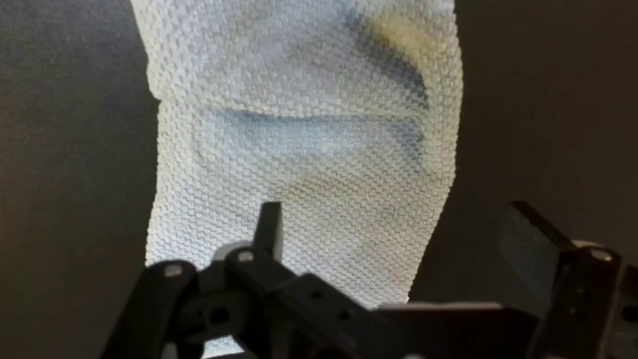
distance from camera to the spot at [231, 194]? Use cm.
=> The spot at [231, 194] sits about 23 cm away.
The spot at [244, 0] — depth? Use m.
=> 0.18 m.
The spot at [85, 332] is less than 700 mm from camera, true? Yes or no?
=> Yes.
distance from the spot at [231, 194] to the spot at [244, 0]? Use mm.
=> Roughly 100 mm.
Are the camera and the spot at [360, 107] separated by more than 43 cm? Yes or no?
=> No.
